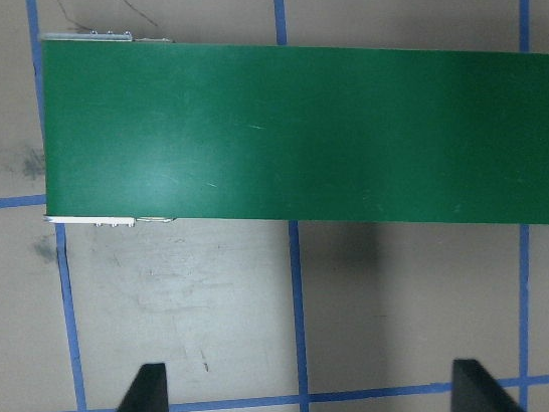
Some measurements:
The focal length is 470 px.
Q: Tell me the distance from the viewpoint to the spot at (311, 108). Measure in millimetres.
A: 407
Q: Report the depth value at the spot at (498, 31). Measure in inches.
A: 18.3
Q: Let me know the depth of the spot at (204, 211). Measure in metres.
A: 0.409
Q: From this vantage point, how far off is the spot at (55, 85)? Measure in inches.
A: 15.5
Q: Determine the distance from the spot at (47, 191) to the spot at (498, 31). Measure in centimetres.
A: 45.7
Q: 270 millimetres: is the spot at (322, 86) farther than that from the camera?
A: yes
